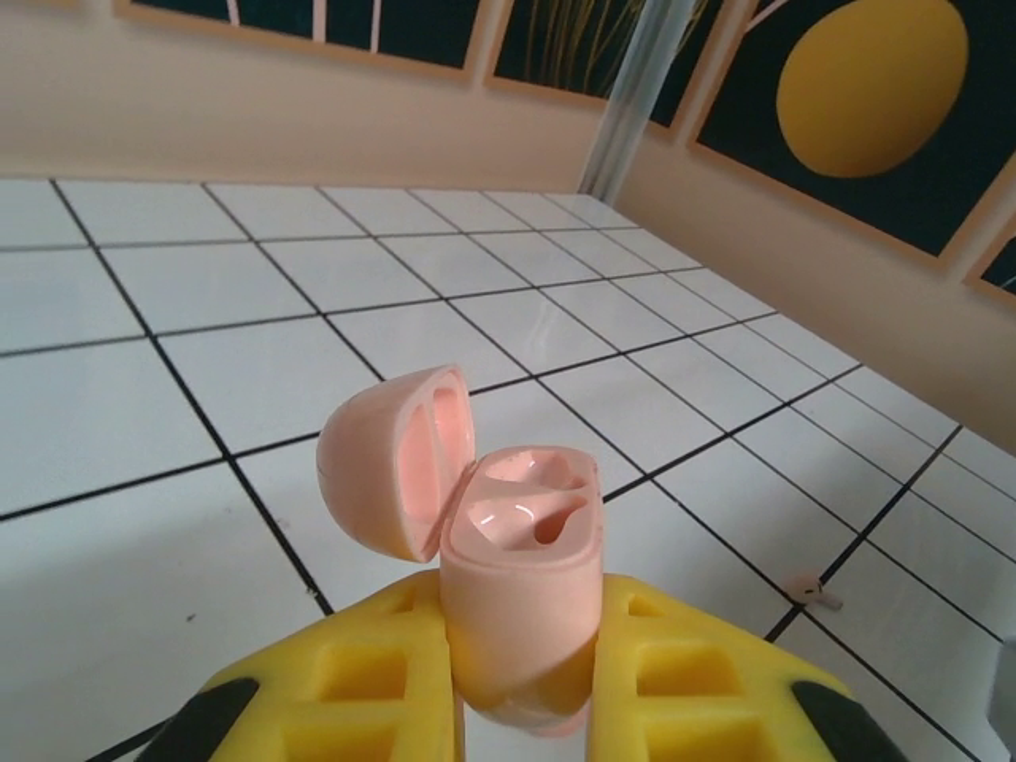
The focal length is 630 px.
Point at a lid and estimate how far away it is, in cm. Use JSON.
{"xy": [397, 448], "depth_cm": 7.4}
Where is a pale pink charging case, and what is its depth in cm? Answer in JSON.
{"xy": [513, 519], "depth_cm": 8.5}
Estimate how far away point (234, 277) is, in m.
0.400
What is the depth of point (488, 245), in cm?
57.6
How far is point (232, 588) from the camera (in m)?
0.228
